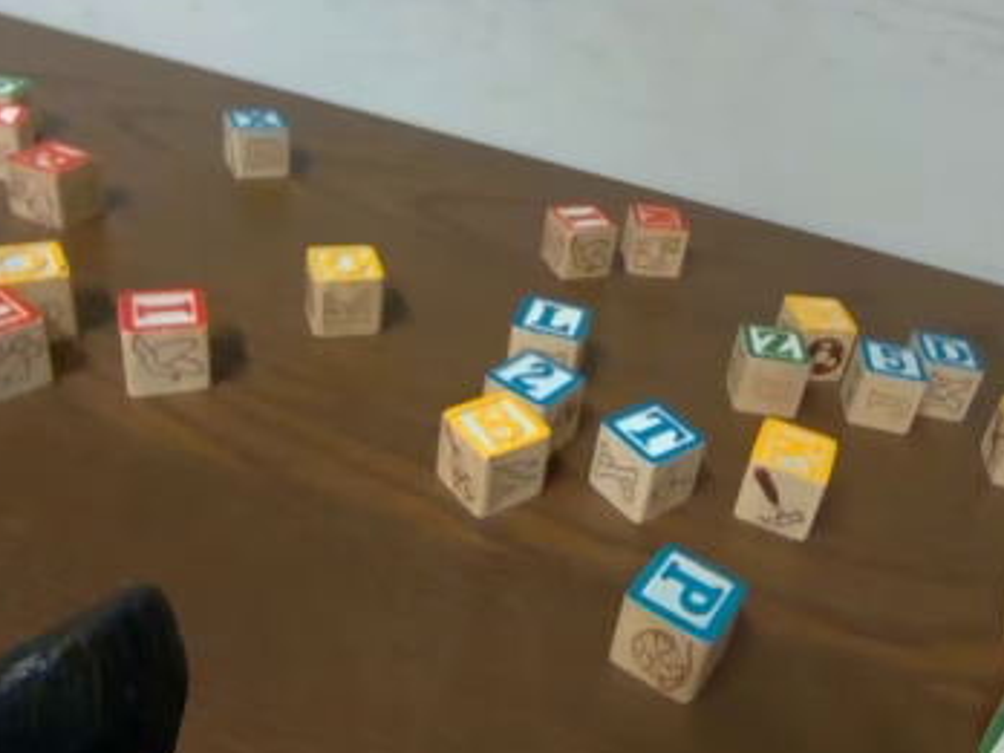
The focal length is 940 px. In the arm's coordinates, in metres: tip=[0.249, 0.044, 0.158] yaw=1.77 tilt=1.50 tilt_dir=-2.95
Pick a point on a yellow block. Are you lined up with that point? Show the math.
Yellow block: pixel (797, 451)
Spot straight below the gripper: below the picture
Error right in the picture ≈ 0.083 m
Error up in the picture ≈ 0.228 m
Picture right, in the arm's axes = (cos(yaw), sin(yaw)) = (cos(1.77), sin(1.77)) = (-0.198, 0.980)
Picture up, in the arm's axes = (-sin(yaw), cos(yaw)) = (-0.980, -0.198)
Move = error right * picture right + error up * picture up = 0.083 * (-0.198, 0.980) + 0.228 * (-0.980, -0.198) = (-0.240, 0.036) m
Target = tip + move = (0.249, 0.044) + (-0.240, 0.036) = (0.009, 0.080) m
Length of the move = sqrt((-0.240)^2 + 0.036^2) = 0.243 m
Lined up (within 0.02 m)? 0.243 >= 0.02, so no
